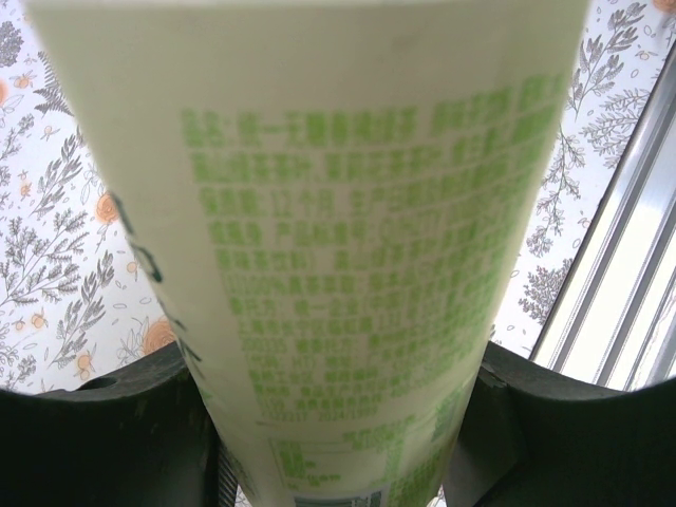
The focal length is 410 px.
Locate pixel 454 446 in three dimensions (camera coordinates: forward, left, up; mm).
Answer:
(92, -27, -43)

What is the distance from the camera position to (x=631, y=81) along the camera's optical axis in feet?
1.06

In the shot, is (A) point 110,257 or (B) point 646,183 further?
(A) point 110,257

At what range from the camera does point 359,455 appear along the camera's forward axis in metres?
0.07

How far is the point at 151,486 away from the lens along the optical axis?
66 millimetres

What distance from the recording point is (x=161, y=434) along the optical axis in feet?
0.23

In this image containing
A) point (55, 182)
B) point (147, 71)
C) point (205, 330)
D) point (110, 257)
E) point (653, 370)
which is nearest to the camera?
point (147, 71)

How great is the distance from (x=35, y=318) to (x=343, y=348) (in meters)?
0.41

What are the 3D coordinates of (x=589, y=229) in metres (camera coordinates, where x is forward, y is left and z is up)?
(0.307, -0.191, 0.018)

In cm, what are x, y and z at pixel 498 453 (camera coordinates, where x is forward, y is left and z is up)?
(7.5, -3.0, -3.6)

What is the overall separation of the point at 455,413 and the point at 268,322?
0.04 metres

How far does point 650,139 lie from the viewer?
31.2 cm

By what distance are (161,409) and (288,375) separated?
0.02m

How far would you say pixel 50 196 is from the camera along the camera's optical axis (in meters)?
0.39

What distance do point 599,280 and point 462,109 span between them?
1.030ft

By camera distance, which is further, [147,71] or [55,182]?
[55,182]

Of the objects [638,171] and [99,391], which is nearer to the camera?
[99,391]

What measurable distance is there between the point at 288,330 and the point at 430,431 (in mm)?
38

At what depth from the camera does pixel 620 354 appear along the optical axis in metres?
0.29

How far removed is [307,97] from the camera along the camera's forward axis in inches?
1.64

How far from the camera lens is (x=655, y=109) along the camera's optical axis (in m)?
0.32

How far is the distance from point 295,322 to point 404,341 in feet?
0.05

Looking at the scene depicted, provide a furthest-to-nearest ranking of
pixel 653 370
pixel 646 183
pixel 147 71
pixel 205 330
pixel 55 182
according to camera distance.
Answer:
pixel 55 182 > pixel 646 183 > pixel 653 370 > pixel 205 330 > pixel 147 71
